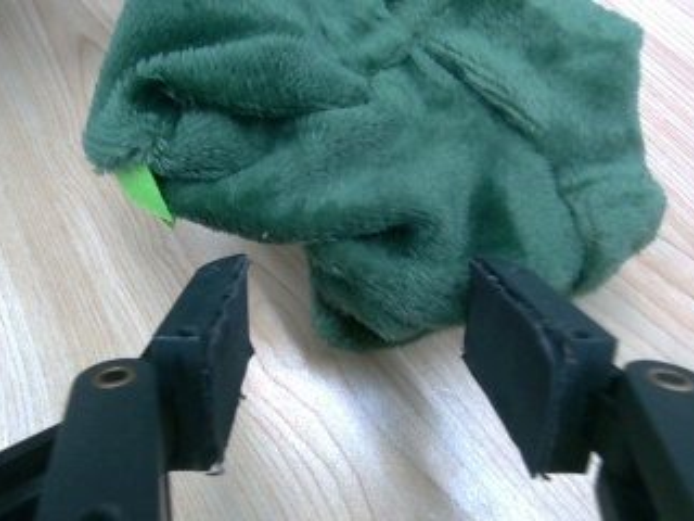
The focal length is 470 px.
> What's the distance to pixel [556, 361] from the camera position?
7.2 centimetres
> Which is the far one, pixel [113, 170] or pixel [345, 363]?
pixel [345, 363]
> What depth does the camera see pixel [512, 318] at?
8.2 centimetres
